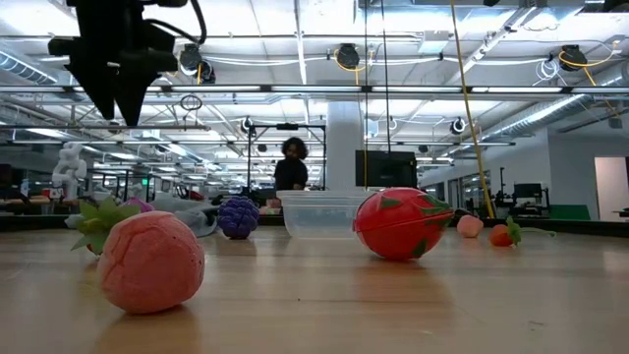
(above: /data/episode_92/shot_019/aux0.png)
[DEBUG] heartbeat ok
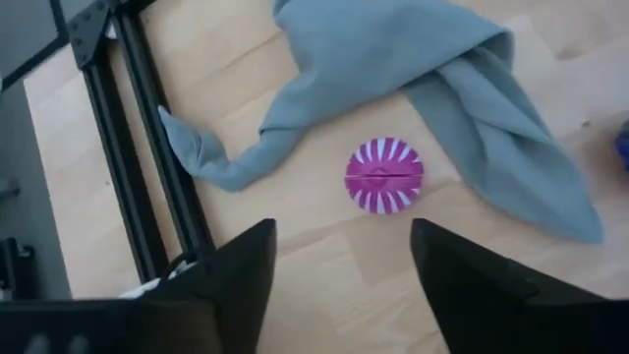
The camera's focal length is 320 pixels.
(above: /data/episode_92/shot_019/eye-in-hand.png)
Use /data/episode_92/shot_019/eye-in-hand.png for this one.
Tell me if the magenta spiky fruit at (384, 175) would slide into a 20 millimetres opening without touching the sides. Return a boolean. false
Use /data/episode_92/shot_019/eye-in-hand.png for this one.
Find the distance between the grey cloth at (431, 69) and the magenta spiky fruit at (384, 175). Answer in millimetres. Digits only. 84
